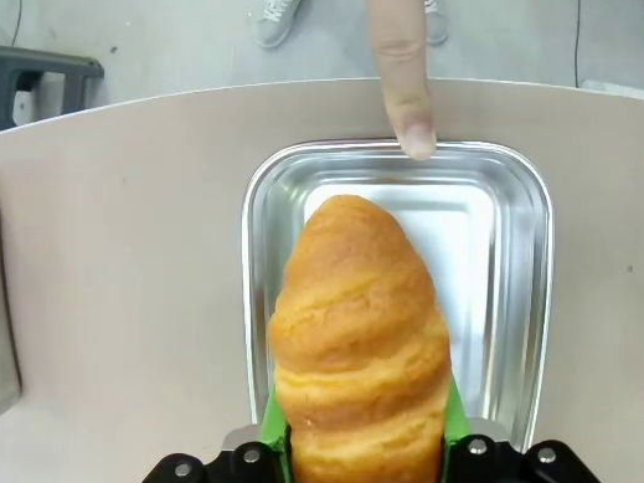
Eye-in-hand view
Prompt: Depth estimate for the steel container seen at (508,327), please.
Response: 20.4 centimeters

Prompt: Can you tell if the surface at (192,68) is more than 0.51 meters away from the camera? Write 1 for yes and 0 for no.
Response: 1

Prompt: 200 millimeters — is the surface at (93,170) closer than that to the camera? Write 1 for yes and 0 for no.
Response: 0

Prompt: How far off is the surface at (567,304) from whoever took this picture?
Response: 21.7 centimeters

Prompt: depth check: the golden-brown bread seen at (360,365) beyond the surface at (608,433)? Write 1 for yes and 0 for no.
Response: 0

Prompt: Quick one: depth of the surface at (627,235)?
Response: 20.7 centimeters

